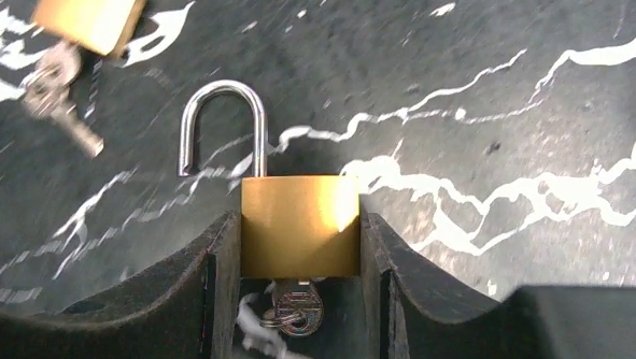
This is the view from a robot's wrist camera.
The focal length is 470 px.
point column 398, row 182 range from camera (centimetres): 16
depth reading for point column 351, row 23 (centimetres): 16
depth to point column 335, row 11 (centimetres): 16
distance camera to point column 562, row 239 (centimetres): 16
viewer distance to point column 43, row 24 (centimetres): 15
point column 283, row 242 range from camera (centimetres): 14
